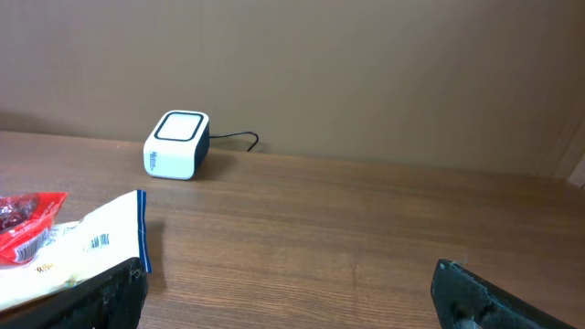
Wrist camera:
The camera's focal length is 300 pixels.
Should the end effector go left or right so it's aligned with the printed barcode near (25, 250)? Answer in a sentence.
To reach the printed barcode near (25, 250), the hand has to go left.

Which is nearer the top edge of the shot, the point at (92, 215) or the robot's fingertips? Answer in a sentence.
The point at (92, 215) is closer to the top edge than the robot's fingertips.

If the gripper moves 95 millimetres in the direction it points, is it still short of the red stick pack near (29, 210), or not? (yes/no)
Yes.

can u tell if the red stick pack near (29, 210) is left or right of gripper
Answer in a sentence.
Relative to the end effector, the red stick pack near (29, 210) falls on the left.

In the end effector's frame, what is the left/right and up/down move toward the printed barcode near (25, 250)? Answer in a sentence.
To center the printed barcode near (25, 250) on the tool axis, the gripper moves 25.0 centimetres to the left and 11.9 centimetres down.

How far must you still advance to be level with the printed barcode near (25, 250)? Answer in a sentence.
The fingertips would come level with the printed barcode near (25, 250) after a forward move of 14.4 centimetres.

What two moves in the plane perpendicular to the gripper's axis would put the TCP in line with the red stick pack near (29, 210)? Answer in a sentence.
In the gripper's frame, pointing the fingers straight at the red stick pack near (29, 210) calls for a shift of 27.9 centimetres to the left and 10.5 centimetres down.

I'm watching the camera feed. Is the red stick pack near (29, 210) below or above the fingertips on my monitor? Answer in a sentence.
The red stick pack near (29, 210) appears above the fingertips in the 2D image.

